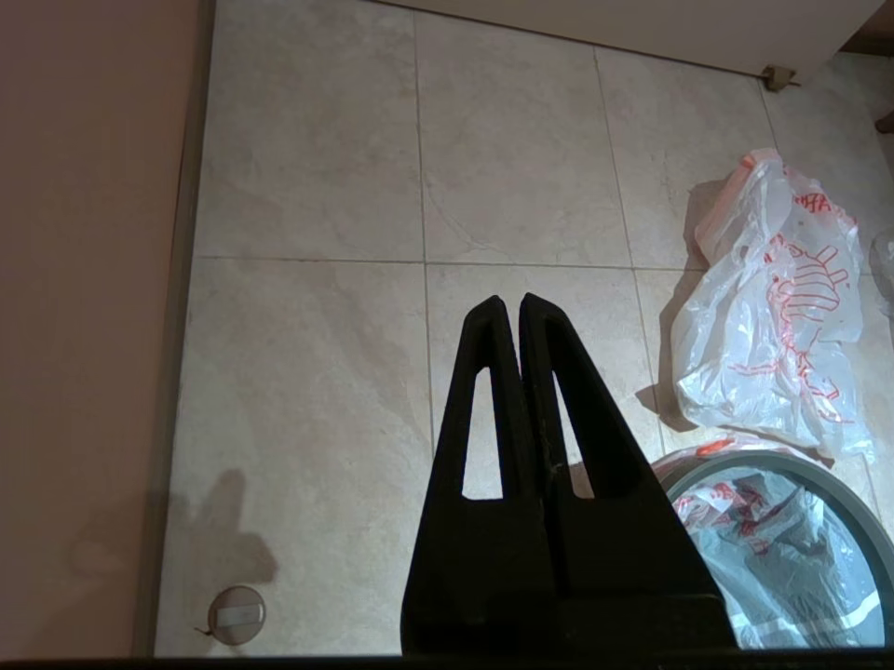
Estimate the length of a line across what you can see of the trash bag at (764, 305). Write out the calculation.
Actual span ≈ 25.4 cm
Edges: (681, 310), (859, 300)
Apparent span = √((859 - 681)² + (310 - 300)²) = 178 px
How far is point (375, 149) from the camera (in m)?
0.918
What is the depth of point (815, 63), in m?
1.062
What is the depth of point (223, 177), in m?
0.854
